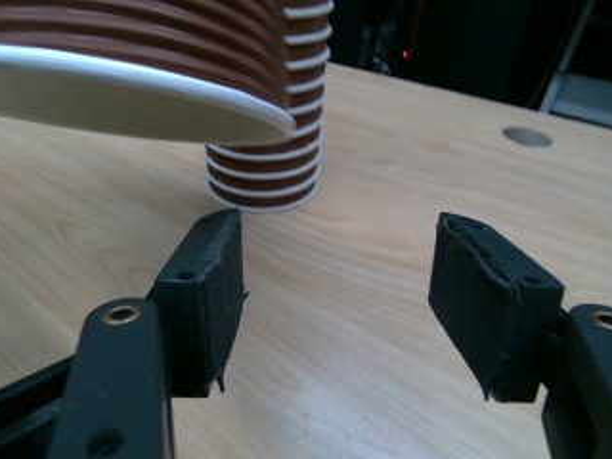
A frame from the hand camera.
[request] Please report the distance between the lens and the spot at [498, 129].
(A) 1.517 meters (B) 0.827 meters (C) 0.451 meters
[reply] C
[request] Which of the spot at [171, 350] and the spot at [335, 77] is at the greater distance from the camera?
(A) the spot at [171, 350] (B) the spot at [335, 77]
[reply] B
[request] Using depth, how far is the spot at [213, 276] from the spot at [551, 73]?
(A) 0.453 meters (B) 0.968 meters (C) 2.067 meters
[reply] C
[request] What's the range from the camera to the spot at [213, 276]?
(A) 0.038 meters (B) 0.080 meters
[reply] B
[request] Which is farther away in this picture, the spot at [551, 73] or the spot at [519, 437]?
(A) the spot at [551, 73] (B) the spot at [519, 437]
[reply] A
